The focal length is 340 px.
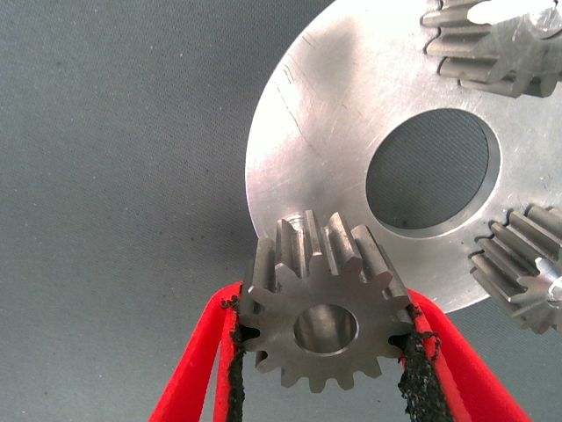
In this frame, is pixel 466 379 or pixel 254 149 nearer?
pixel 466 379

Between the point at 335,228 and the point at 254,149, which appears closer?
the point at 335,228

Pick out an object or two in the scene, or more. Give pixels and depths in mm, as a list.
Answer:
- smaller gear (325,321): 88 mm

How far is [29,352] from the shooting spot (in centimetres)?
16.2

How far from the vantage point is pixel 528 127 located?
12.1 centimetres

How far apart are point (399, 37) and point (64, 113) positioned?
113 millimetres

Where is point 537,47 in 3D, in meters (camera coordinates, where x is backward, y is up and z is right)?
(-0.083, 0.041, 0.062)

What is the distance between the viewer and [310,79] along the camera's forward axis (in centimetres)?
11.0

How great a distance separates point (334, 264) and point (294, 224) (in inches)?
2.12

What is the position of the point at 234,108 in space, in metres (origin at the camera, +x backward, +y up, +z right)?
(-0.118, 0.037, -0.018)

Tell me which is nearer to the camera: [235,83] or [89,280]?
[235,83]

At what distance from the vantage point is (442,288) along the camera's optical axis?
0.497 ft

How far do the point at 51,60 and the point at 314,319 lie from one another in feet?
0.374

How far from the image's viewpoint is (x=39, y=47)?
0.106 metres

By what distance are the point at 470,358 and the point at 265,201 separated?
81 mm

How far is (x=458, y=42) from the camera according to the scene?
9.1cm

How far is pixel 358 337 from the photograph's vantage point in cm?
8.2

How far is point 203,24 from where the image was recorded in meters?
0.107
